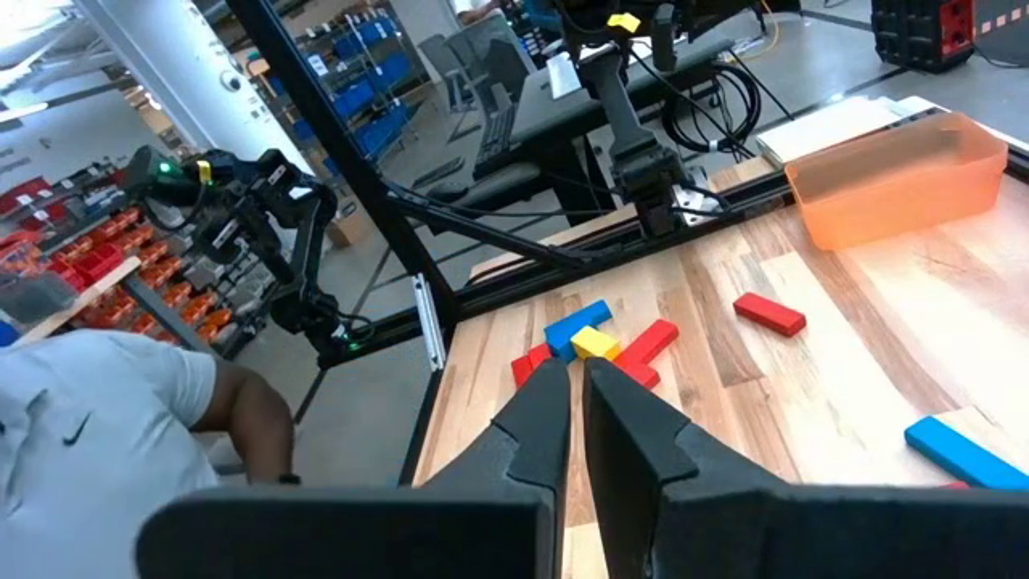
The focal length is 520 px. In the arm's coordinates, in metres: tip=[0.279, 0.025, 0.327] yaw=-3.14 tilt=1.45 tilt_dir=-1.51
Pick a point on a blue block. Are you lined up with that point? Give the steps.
Blue block: pixel (944, 447)
Spot straight below the gripper: below the image
Gap right in the image ≈ 0.173 m
Gap up in the image ≈ 0.184 m
Image right, in the arm's axes = (cos(yaw), sin(yaw)) = (cos(-3.14), sin(-3.14)) = (-1.000, -0.002)
Image up, in the arm's axes = (-sin(yaw), cos(yaw)) = (0.002, -1.000)
Move = gap right * image right + gap up * image up = 0.173 * (-1.000, -0.002) + 0.184 * (0.002, -1.000) = (-0.173, -0.184) m
New position = tip + move = (0.279, 0.025) + (-0.173, -0.184) = (0.106, -0.159) m
Length of the move = sqrt((-0.173)^2 + (-0.184)^2) = 0.253 m
Lined up (within 0.02 m)? 0.253 >= 0.02, so no
